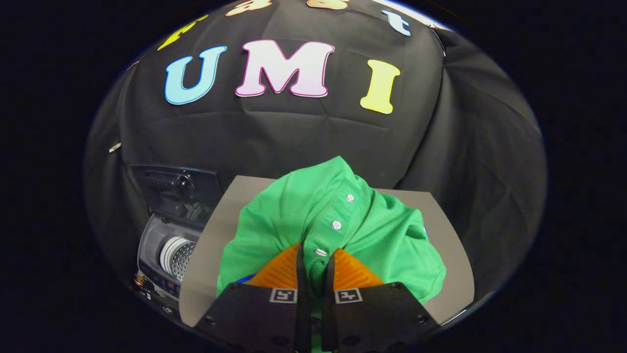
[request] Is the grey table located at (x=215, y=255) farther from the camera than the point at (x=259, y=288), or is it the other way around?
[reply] grey table located at (x=215, y=255)
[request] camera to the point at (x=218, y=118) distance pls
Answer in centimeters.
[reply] 50.6
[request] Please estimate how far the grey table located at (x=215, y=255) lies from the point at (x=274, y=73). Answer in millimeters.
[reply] 640
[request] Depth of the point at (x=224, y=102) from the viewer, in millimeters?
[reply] 473
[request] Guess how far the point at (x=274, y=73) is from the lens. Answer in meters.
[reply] 0.447
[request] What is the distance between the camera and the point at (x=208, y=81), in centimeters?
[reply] 39.4
